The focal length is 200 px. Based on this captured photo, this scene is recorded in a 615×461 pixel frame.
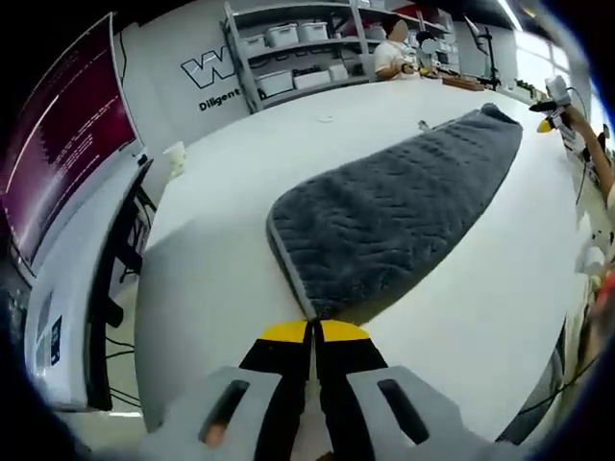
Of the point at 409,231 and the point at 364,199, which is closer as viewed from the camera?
the point at 409,231

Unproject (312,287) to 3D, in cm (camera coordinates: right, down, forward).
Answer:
(0.1, 4.2, 14.5)

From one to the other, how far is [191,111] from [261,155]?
2.365 meters

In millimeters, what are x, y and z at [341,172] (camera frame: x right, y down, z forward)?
(37, -73, 248)

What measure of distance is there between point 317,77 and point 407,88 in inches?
69.26

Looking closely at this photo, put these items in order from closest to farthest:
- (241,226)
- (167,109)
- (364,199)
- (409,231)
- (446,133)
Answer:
1. (409,231)
2. (364,199)
3. (241,226)
4. (446,133)
5. (167,109)

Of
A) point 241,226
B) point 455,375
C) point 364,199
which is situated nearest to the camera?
point 455,375

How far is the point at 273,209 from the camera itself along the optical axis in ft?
0.733

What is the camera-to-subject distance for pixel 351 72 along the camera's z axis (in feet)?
7.810

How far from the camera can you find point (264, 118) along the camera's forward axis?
69.2 centimetres

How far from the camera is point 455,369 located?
0.082 meters

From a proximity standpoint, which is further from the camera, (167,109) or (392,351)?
(167,109)

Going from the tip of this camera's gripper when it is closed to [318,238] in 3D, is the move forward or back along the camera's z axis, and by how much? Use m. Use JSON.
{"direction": "forward", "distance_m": 0.052}

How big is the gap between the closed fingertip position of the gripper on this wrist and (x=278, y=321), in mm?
33

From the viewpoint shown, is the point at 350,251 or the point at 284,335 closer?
the point at 284,335

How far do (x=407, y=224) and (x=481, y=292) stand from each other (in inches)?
3.50

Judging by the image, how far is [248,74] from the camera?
1476 millimetres

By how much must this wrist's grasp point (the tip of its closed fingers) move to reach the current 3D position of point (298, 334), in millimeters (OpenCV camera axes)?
(-4, 1, -33)

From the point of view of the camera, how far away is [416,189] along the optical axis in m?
0.194

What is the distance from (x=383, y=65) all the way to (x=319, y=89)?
1.437 meters

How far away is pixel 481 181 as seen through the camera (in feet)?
0.594

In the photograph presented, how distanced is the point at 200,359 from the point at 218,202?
23.1 cm

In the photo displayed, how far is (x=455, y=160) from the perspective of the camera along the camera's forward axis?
218 millimetres

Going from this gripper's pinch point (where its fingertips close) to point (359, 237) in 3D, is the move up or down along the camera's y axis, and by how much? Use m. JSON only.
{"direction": "up", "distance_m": 0.044}

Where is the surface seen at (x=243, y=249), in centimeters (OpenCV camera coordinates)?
(-7.1, 2.0, 20.4)

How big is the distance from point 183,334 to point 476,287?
253 mm

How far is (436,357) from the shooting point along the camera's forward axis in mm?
93
